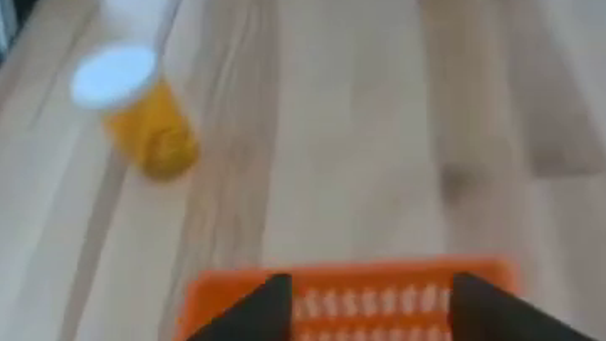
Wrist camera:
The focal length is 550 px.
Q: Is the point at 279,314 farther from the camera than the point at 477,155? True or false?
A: false
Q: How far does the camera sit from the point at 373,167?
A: about 28 cm
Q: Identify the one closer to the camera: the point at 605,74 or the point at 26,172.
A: the point at 605,74
